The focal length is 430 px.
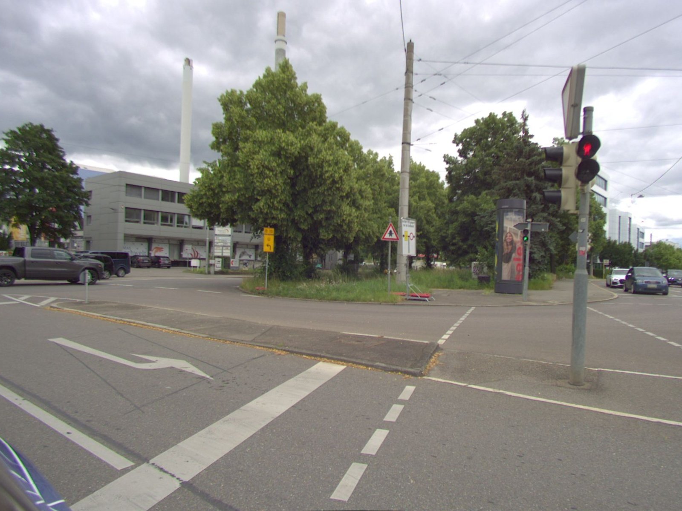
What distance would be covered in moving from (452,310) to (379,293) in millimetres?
5172

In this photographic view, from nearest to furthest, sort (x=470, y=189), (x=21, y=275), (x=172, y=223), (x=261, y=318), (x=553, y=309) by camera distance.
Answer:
1. (x=261, y=318)
2. (x=553, y=309)
3. (x=21, y=275)
4. (x=470, y=189)
5. (x=172, y=223)

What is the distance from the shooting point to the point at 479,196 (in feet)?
128

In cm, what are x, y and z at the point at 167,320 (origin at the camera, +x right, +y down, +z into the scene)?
(-435, 159, 1092)

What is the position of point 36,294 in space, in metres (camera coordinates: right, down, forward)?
(-13.11, 1.63, 18.89)

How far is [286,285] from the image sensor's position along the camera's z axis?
24.8 m

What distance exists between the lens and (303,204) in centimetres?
2477

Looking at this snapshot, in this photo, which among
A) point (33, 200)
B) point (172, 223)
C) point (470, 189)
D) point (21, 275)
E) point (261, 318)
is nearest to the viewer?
point (261, 318)

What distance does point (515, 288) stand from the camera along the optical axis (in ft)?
70.0

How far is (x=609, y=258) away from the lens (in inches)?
3028

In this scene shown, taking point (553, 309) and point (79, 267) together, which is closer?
point (553, 309)

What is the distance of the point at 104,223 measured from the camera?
60.3 metres

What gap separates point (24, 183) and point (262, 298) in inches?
1012

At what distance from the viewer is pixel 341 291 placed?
20.3m

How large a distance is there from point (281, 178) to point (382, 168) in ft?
67.9

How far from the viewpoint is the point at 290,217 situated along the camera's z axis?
2444 centimetres

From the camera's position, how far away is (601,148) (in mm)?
4978

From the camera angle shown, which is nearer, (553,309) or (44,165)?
(553,309)

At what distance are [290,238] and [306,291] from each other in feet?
14.6

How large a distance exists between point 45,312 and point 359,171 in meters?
33.6

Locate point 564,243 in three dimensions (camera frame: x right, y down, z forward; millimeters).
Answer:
(20764, -1075, 38634)

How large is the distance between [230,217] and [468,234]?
2284 cm

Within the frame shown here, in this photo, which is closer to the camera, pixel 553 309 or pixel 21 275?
pixel 553 309
